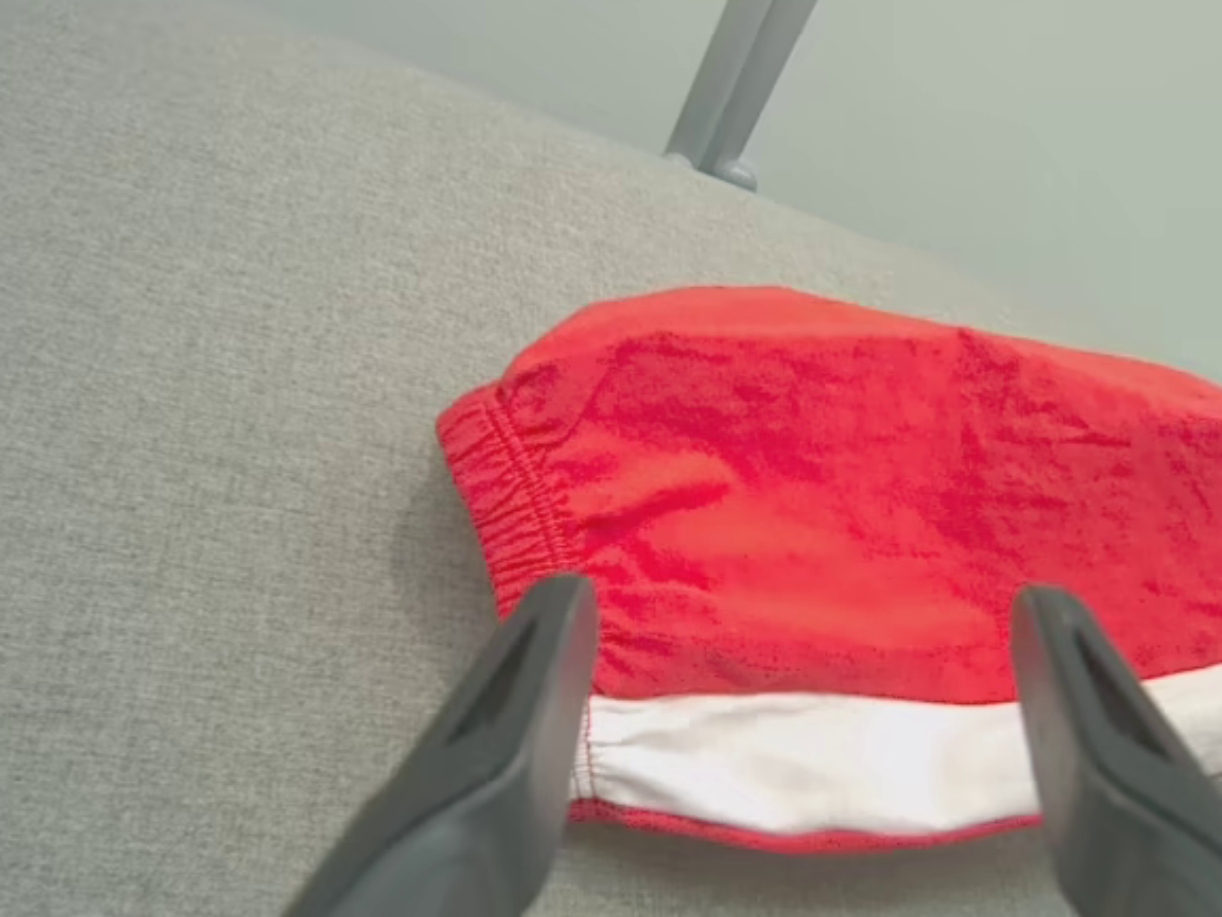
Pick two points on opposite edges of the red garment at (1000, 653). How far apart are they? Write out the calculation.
True size ≈ 12.9 cm
Edge pixels: (969, 832), (1054, 349)
Size in pixels = √((1054 - 969)² + (832 - 349)²) = 490 px
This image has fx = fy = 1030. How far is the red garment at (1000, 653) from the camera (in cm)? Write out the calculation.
Distance from the camera = focal length · true size / size in pixels = 1030 · 12.9 / 490 = 27.1 cm
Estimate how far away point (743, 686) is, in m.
0.262
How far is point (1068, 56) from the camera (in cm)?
77.9
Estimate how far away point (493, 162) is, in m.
0.403
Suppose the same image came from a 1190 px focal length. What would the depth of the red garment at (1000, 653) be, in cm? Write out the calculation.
Distance from the camera = focal length · true size / size in pixels = 1190 · 12.9 / 490 = 31.3 cm
